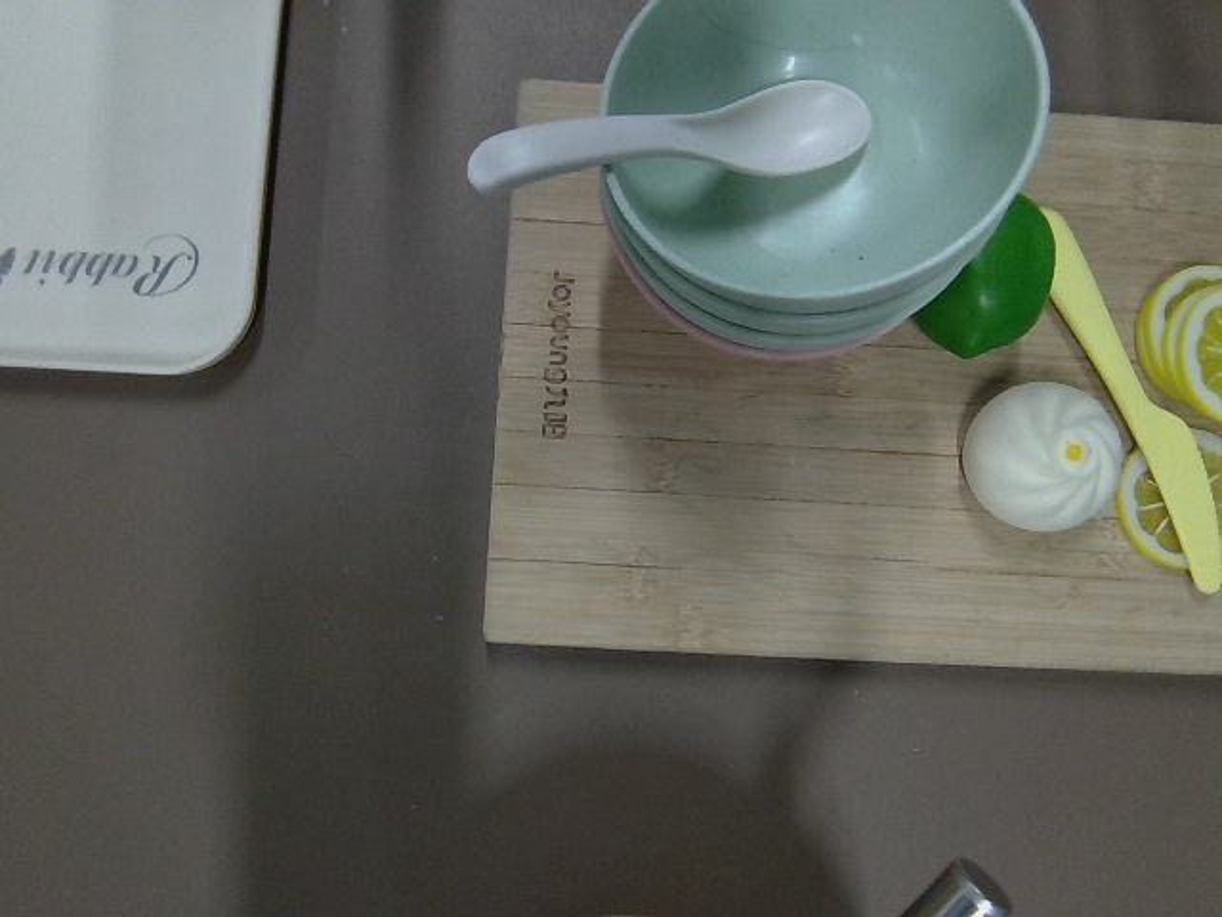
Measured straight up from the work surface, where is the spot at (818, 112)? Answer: around 0.074 m
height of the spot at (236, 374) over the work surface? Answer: around 0.000 m
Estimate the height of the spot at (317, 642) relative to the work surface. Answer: around 0.000 m
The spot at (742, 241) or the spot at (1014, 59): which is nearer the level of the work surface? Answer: the spot at (742, 241)
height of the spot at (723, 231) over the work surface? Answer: around 0.067 m
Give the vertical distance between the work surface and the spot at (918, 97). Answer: around 0.086 m
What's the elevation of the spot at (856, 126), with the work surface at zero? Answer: around 0.074 m
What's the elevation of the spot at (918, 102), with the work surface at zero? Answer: around 0.085 m
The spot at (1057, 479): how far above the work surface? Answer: around 0.044 m
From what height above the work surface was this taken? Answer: around 0.371 m
